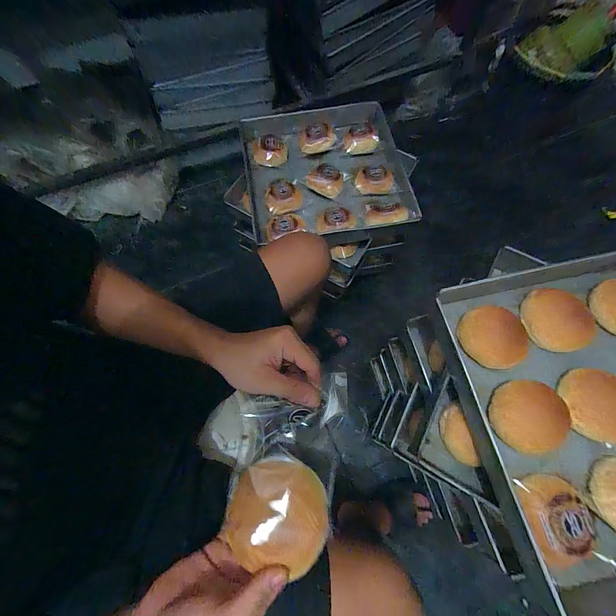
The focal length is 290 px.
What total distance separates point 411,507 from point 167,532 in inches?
24.68

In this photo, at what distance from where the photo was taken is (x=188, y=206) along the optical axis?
113.8 cm

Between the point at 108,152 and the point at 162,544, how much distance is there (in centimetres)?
122.4

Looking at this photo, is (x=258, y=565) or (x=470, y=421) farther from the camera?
(x=470, y=421)

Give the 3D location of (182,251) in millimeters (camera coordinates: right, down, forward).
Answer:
(-480, -214, 1121)

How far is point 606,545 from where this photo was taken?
374mm

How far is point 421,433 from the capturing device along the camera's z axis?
511 mm

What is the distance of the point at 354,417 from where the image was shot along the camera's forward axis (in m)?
0.88

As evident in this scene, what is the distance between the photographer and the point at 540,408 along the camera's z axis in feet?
1.34

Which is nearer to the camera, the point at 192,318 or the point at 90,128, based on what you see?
the point at 192,318

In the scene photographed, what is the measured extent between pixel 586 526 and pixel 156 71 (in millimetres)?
1475

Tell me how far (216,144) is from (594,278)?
3.824 ft

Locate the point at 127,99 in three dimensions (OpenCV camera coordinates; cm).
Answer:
(-63.9, -73.7, 103.9)

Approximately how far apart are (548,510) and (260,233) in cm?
73.3

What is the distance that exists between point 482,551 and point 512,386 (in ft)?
2.29

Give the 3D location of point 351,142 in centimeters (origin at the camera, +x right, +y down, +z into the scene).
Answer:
(12.1, -45.5, 80.9)

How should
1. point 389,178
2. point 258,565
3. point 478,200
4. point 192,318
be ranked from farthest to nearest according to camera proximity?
point 478,200
point 389,178
point 192,318
point 258,565

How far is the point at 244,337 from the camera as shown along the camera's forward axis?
0.33m

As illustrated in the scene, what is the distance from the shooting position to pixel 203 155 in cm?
111.9

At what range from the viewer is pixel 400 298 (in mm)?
981

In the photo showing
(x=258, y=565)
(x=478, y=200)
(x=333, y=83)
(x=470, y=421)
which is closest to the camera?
(x=258, y=565)

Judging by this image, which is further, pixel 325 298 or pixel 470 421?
pixel 325 298

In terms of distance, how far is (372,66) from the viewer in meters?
0.99
